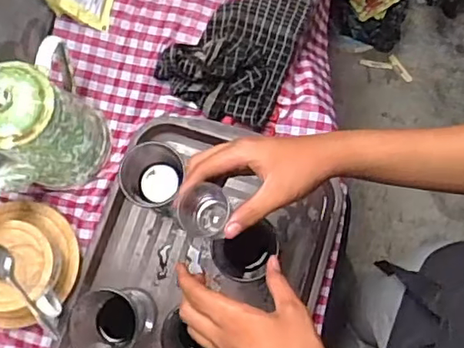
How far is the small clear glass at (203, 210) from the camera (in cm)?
50.5
